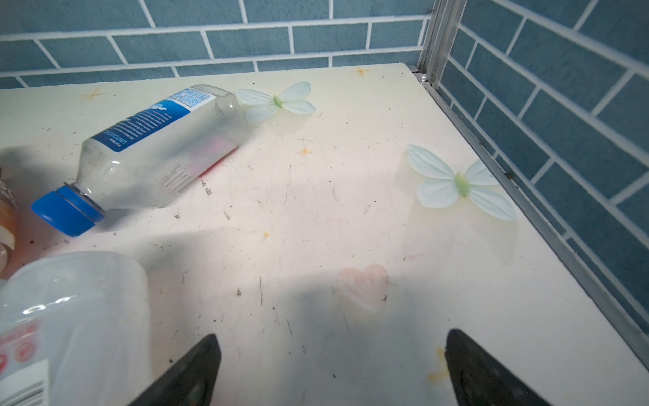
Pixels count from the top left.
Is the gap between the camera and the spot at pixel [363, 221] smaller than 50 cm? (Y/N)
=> Y
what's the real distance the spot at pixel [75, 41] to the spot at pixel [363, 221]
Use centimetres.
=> 46.3 cm
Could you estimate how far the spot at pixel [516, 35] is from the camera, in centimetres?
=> 27.4 cm
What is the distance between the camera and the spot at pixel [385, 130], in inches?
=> 10.8 in
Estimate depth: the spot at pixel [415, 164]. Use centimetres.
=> 24.1 cm
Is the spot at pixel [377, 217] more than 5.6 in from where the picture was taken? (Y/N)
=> Y
